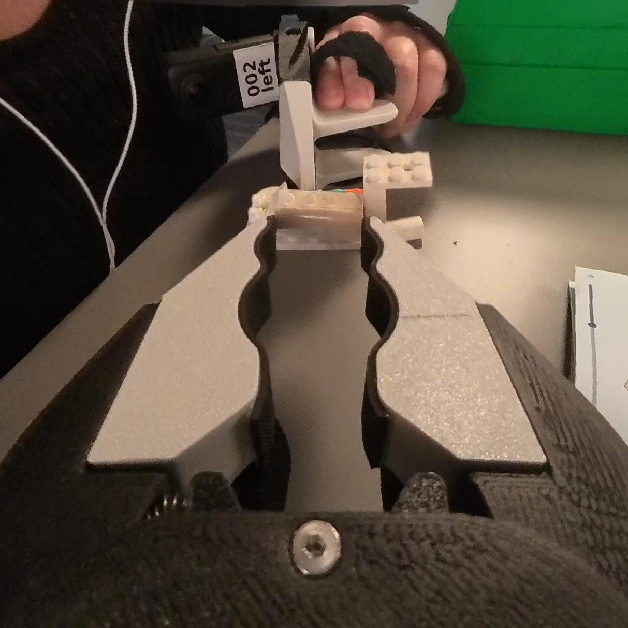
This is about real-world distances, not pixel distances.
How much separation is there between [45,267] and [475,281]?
0.230 metres

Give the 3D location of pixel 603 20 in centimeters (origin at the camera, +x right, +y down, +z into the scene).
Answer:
(18.1, -18.4, 23.4)

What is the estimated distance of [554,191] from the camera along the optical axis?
26.2cm

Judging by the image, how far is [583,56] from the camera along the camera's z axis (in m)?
0.254

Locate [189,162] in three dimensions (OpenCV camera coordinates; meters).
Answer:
(-0.091, -0.113, 0.294)

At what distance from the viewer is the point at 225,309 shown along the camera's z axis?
9.4cm

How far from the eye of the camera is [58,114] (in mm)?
204

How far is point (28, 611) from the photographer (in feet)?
0.166

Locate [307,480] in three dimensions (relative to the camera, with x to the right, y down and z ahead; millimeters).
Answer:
(-2, 62, 172)

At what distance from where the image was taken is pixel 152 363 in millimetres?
83

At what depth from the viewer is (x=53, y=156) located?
0.208 meters

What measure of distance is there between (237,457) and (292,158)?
136mm

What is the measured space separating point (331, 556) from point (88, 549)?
3.1cm

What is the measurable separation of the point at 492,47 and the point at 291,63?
0.166 m

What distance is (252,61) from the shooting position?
0.858ft

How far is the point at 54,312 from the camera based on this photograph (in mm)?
236
